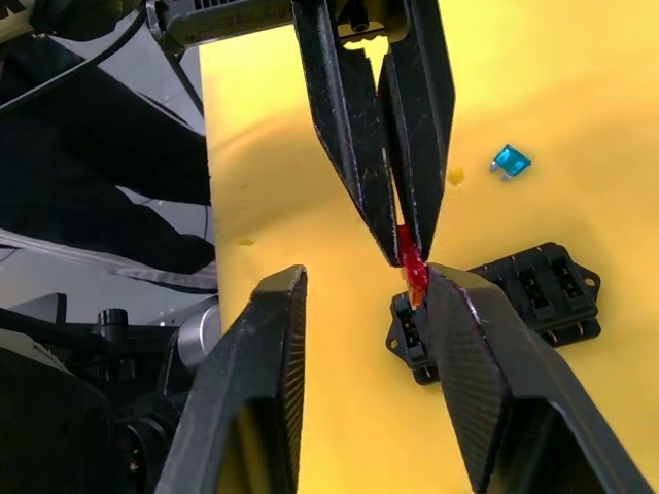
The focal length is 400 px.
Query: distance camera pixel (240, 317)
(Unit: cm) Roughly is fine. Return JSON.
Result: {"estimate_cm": 7}
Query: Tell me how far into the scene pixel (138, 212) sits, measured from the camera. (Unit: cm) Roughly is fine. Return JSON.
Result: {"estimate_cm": 83}
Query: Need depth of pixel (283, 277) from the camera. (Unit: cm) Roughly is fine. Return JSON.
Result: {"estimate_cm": 9}
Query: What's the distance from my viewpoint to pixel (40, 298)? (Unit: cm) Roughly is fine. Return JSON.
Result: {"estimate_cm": 66}
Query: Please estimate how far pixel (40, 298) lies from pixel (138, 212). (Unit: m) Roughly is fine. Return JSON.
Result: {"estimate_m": 0.24}
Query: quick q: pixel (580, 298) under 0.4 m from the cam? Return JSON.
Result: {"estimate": true}
